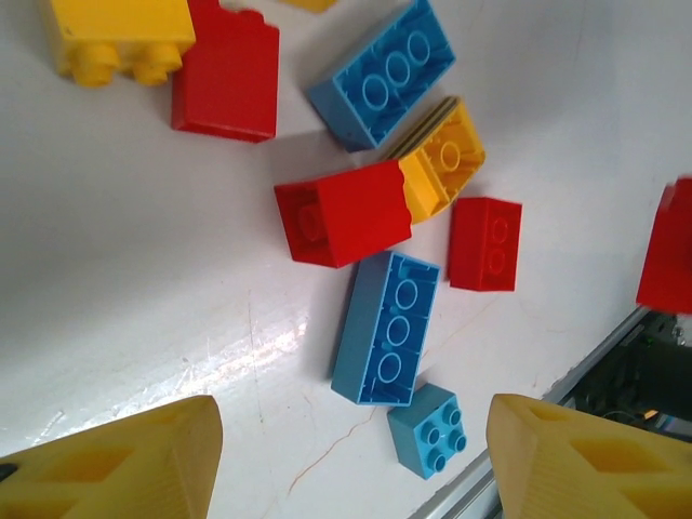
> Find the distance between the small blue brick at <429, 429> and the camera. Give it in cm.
About 20.0 cm.
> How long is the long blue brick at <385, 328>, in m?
About 0.063 m.
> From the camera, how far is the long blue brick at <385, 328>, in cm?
About 17.8 cm.
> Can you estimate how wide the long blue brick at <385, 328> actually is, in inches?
About 1.5 in.
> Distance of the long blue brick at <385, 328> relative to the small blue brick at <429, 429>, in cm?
About 6.1 cm.
